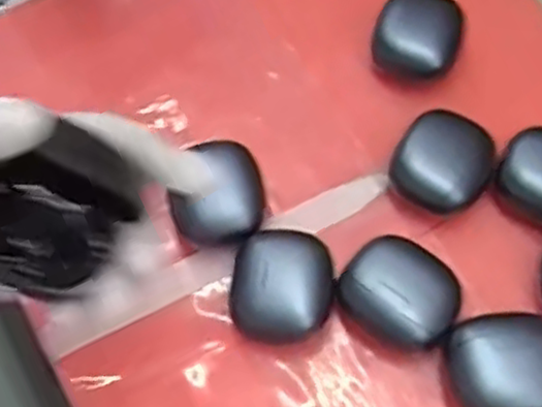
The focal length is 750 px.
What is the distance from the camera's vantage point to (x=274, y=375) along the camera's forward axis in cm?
36.4

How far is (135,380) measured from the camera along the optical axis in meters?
0.372

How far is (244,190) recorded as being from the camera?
0.389 meters

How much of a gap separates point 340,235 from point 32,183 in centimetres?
18.0

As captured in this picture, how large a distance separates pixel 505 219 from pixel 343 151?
9.8 cm

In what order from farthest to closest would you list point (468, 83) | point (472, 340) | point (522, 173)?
1. point (468, 83)
2. point (522, 173)
3. point (472, 340)

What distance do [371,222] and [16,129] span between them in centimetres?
21.7

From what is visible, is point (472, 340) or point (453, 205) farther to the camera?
point (453, 205)

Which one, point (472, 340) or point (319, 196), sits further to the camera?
point (319, 196)

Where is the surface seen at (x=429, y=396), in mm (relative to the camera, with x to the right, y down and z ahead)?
(77, 93, 358)

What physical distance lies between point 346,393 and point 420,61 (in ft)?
0.620

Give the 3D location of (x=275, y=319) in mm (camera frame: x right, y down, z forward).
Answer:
(2, 56, 360)

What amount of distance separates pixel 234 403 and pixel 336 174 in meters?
0.140

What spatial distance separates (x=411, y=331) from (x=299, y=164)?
11.9cm

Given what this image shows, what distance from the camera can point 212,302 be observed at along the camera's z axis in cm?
38.1

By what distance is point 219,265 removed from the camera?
395mm

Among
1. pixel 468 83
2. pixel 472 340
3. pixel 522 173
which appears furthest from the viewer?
pixel 468 83

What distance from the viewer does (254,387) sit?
0.363 meters

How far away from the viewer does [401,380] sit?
0.361 m

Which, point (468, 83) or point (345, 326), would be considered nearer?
point (345, 326)

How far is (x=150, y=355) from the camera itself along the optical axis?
37.7 centimetres

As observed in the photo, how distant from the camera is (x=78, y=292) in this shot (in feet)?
0.903

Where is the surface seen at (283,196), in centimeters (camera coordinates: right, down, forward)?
(0.7, -0.4, 40.9)
